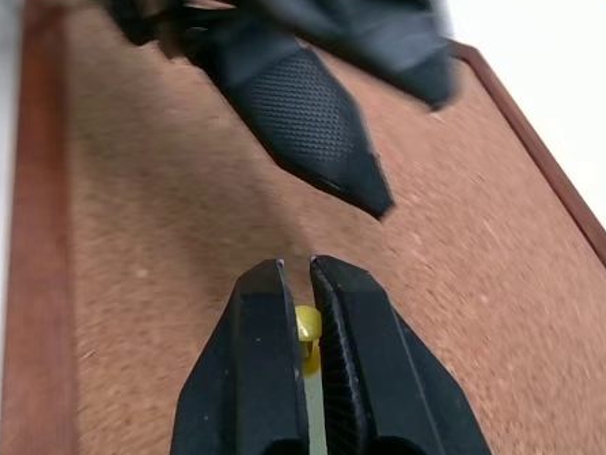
which one is more distant the point at column 124, row 342 or the point at column 518, row 433
the point at column 518, row 433

Find the distance between the point at column 49, row 265 and the camera. (Unit: cm) Round it.
approx. 15 cm

Measure the straight-line distance from the point at column 49, row 265 to the point at column 462, row 284. (Unit: cm) Round it.
approx. 16 cm

What is the depth value of the point at column 113, row 307 in cm? Round it.
approx. 15 cm

Now find how far the point at column 518, row 433 is from the point at column 204, row 141. (Unit: cm) Round it.
approx. 15 cm

How far is the point at column 411, row 275 from the point at column 113, row 307 in cm? Round it.
approx. 12 cm

Tell me the distance from the camera to the point at column 411, row 275. (Unit: cm) Round it.
approx. 21 cm

40 cm — is the point at column 462, row 284 closer than that to the camera? Yes or no?
yes

